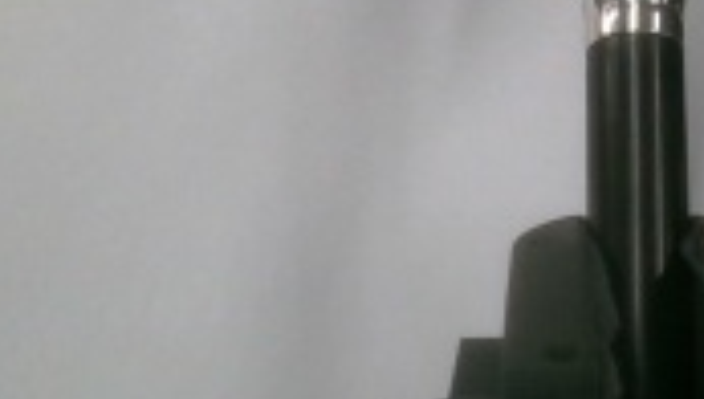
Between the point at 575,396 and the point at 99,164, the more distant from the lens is the point at 99,164.
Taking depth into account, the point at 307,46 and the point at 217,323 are 65 mm apart.
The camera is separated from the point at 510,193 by 179 mm.
